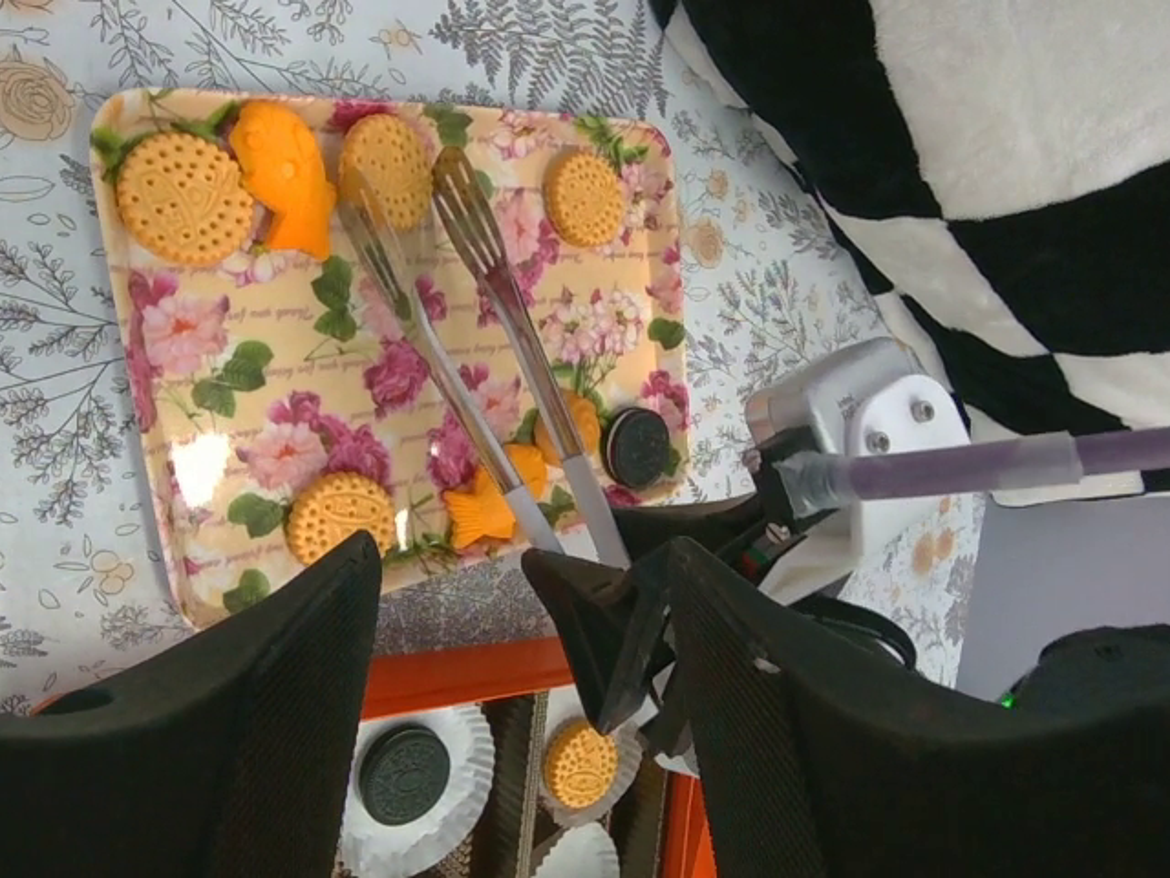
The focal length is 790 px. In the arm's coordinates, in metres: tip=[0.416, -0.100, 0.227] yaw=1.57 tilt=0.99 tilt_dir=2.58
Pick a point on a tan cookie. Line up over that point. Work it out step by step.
Tan cookie: at (390, 165)
Going straight down, the gripper lands at: (200, 457)
Offset right in the picture ~ 0.079 m
Offset up in the picture ~ 0.124 m
Picture right, in the arm's axes = (cos(yaw), sin(yaw)) = (cos(1.57), sin(1.57)) = (0.001, 1.000)
Picture up, in the arm's axes = (-sin(yaw), cos(yaw)) = (-1.000, 0.001)
Move = offset right * picture right + offset up * picture up = 0.079 * (0.001, 1.000) + 0.124 * (-1.000, 0.001) = (-0.124, 0.079) m
Target = tip + move = (0.416, -0.100) + (-0.124, 0.079) = (0.292, -0.021) m
Length of the move = sqrt((-0.124)**2 + 0.079**2) = 0.147 m
Lined up to begin with (within 0.02 m)? 0.147 >= 0.02, so no
